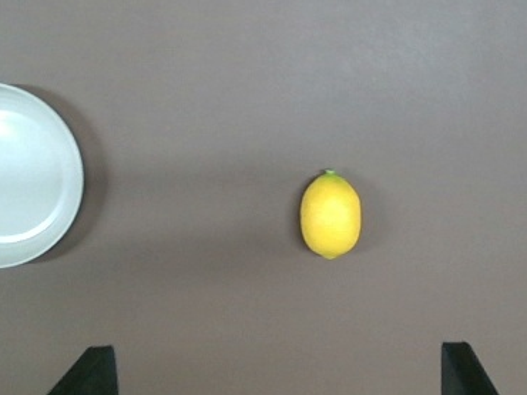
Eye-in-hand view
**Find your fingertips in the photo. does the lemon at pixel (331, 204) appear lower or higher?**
higher

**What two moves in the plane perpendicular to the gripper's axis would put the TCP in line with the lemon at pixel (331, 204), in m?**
0.029 right, 0.040 down

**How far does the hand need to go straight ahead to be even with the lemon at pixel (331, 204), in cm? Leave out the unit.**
38.8

